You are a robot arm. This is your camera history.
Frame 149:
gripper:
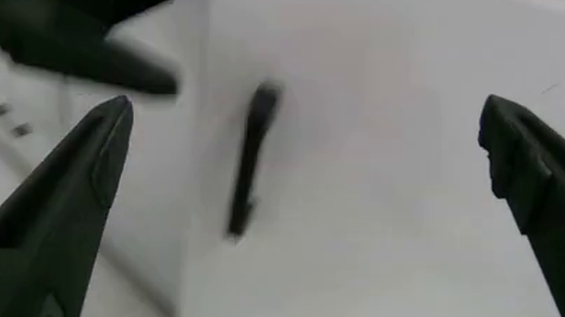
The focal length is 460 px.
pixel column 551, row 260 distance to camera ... 9.2 cm
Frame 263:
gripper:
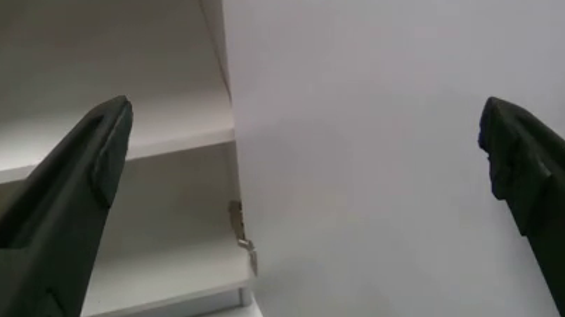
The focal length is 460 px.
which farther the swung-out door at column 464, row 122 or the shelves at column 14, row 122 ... the shelves
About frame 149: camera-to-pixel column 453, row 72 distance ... 20.1 cm
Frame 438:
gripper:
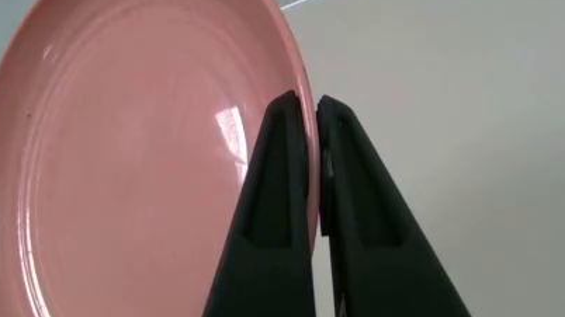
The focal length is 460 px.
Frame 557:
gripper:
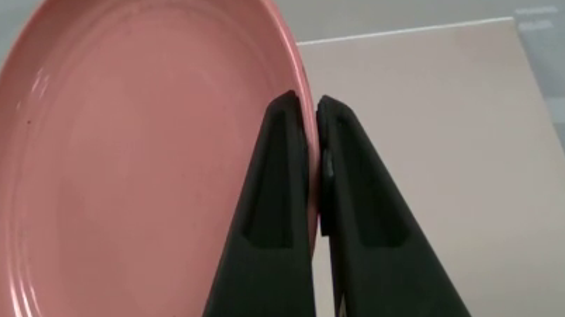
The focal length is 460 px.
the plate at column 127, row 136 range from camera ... 17.1 cm
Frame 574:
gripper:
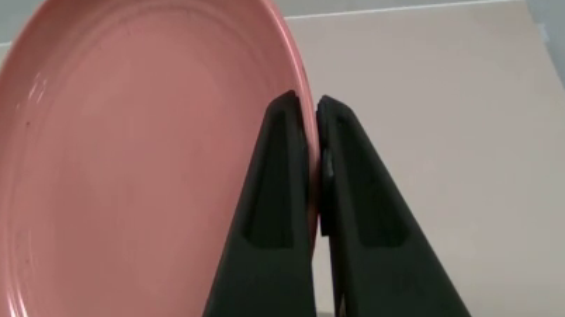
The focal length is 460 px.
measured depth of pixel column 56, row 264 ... 17.9 cm
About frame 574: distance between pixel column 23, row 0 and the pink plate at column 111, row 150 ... 100.9 cm
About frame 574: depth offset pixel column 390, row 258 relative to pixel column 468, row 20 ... -61.4 cm
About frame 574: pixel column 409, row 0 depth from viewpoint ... 77.9 cm
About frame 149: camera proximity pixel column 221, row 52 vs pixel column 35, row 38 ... pixel column 35, row 38
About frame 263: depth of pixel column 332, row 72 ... 22.2 cm
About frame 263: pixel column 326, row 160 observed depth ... 26.6 cm
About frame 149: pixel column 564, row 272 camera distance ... 8.8 cm
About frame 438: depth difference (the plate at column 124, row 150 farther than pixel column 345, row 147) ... 7.1 cm
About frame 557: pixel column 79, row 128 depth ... 18.3 cm
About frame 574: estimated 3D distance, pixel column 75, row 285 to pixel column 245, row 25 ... 11.7 cm
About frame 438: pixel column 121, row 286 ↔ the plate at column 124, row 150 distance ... 4.9 cm
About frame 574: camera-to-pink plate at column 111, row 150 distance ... 17.3 cm
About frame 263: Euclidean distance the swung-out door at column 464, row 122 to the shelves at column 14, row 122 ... 48.7 cm
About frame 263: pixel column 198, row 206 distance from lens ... 71.8 cm
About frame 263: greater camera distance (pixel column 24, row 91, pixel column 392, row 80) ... pixel column 24, row 91
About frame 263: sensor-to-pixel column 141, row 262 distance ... 66.5 cm
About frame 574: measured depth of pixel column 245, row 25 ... 13.6 cm
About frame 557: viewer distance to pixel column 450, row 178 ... 44.1 cm
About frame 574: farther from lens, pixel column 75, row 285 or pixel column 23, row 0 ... pixel column 23, row 0
